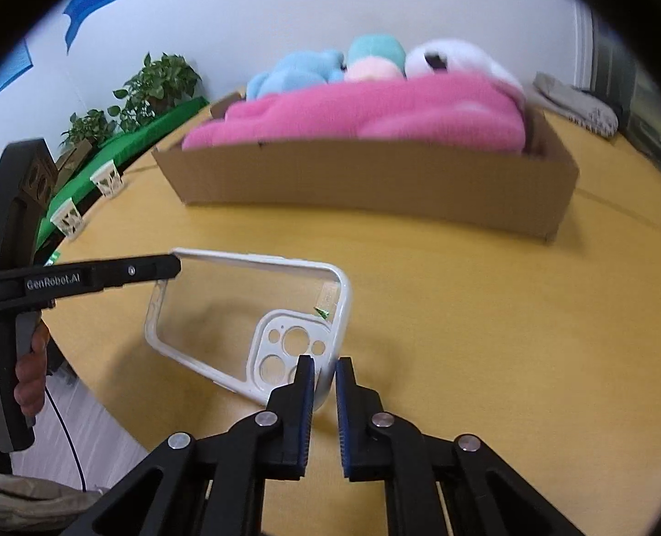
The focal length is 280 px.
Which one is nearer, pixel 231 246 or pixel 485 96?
pixel 485 96

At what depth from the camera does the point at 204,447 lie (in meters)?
0.063

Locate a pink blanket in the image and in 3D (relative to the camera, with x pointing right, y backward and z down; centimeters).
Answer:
(368, 109), at (3.5, -22.9, -14.6)

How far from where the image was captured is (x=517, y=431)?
0.124 metres

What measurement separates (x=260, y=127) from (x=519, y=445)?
0.346m

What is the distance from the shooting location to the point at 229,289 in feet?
0.768

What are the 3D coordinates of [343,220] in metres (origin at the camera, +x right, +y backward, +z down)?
(0.013, -0.270, -0.046)

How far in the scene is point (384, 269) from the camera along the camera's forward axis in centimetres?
22.4

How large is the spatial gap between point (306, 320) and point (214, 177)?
0.722ft

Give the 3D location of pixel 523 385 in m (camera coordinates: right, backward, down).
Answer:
(0.128, -0.142, 0.075)

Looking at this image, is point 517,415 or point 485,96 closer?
point 517,415

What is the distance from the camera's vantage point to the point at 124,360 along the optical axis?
20.4 centimetres

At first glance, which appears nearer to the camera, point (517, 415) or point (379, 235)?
point (517, 415)

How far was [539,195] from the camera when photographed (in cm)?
17.6

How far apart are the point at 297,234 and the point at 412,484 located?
9.44 inches

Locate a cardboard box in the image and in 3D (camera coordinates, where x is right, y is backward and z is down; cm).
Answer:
[368, 186], at (3.3, -23.6, -7.0)

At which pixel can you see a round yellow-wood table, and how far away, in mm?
(482,338), 171 mm

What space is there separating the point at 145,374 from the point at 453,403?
239 millimetres

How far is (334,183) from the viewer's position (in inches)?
9.66

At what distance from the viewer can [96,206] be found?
1.621ft
